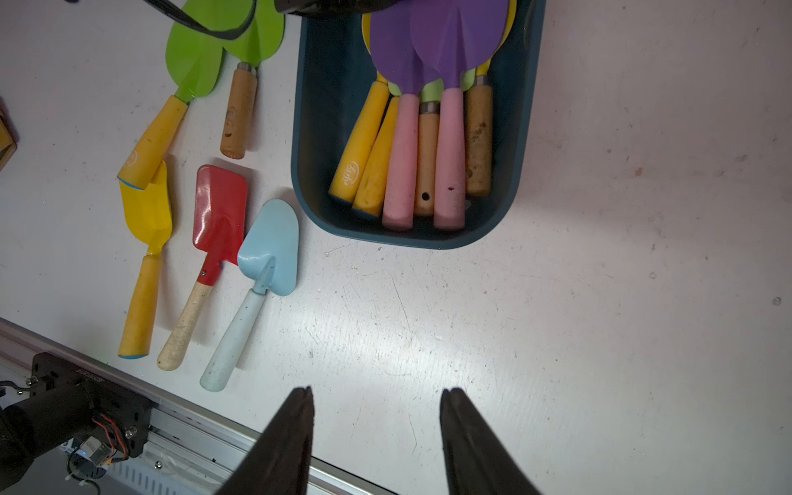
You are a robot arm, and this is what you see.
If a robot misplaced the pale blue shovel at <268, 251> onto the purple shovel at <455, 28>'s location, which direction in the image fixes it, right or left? Left
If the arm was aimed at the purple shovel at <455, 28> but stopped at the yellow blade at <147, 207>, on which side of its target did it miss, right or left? Left
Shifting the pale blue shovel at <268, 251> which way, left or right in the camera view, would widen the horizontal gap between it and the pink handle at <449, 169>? Left
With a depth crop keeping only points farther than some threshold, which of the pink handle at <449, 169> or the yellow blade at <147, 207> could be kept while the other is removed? The yellow blade
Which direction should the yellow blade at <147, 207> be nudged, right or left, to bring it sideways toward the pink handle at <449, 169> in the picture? Right
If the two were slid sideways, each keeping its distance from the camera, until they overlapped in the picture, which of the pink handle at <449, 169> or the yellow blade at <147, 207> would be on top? The pink handle
